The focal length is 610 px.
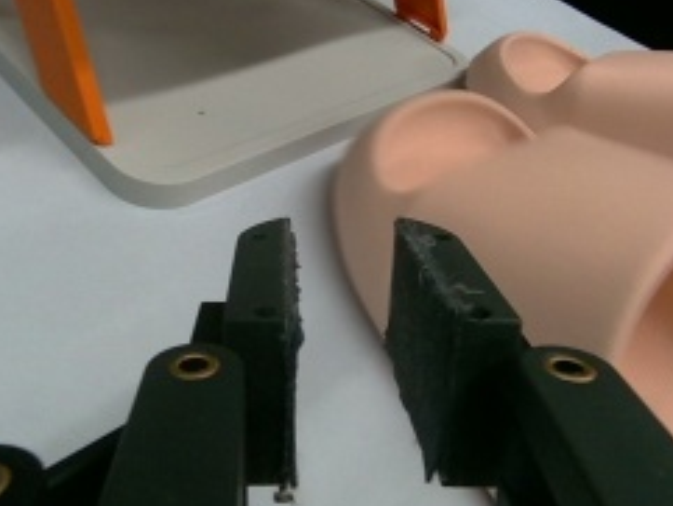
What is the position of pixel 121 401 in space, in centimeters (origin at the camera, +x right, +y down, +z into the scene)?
(-5.9, 4.1, 16.4)

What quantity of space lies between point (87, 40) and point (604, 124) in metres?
0.238

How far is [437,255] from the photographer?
0.308 feet

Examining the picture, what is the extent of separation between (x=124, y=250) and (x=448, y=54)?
246mm

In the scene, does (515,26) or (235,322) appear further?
(515,26)

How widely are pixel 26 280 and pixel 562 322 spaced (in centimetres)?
15.3

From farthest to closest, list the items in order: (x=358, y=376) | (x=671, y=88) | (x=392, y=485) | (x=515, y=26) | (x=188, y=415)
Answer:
(x=515, y=26)
(x=671, y=88)
(x=358, y=376)
(x=392, y=485)
(x=188, y=415)

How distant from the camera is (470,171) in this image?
19.3 cm

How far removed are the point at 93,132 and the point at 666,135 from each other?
24.0 centimetres

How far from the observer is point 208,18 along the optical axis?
314 millimetres

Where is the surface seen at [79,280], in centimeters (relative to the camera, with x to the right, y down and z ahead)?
(-8.1, 0.9, 18.6)

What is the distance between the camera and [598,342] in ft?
0.482

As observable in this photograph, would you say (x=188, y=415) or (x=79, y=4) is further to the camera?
(x=79, y=4)

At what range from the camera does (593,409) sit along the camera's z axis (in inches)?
2.63

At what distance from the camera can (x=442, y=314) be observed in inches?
3.22

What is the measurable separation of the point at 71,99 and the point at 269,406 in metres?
0.177

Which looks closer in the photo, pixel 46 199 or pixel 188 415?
pixel 188 415

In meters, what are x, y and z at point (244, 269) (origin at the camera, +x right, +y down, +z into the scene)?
(-0.014, 0.002, 0.088)

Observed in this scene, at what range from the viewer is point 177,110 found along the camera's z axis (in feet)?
0.819

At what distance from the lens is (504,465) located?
0.267 ft

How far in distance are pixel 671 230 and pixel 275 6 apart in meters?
0.264

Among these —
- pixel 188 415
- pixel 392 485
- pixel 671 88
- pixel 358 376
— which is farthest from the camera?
pixel 671 88

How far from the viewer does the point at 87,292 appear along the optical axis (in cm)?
18.4
